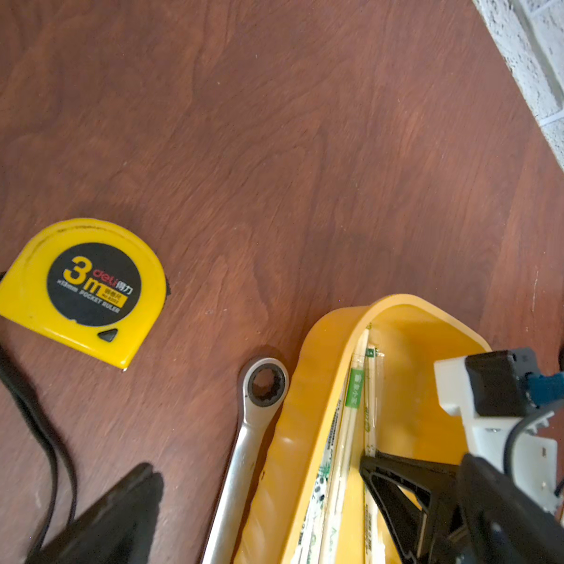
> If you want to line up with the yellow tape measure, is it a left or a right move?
left
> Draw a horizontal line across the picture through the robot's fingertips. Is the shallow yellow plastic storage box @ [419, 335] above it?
yes
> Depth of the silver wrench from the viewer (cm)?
20.9cm
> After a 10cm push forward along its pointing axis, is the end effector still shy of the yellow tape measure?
no
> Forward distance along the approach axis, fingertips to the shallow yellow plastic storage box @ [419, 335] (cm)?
14.7cm
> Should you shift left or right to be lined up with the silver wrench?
left
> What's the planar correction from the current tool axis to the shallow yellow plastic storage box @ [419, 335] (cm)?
8.3cm right, 6.0cm down
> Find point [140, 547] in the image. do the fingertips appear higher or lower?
higher
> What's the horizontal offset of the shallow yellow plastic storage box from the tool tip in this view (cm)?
8.3cm right
